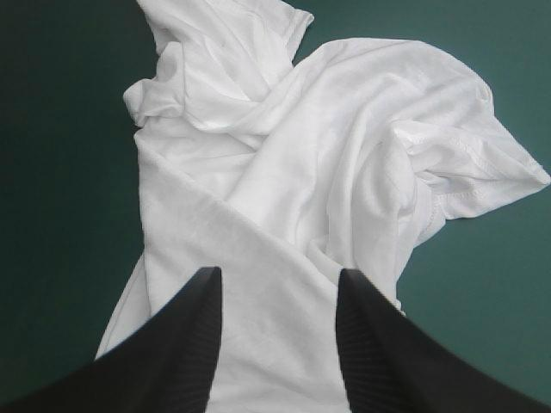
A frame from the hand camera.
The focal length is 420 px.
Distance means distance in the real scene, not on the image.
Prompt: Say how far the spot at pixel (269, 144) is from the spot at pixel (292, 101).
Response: 0.040 m

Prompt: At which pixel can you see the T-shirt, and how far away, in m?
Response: (284, 155), 0.319 m

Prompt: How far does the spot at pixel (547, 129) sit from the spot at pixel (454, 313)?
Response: 0.156 m

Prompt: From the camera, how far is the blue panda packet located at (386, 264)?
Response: no blue panda packet in view

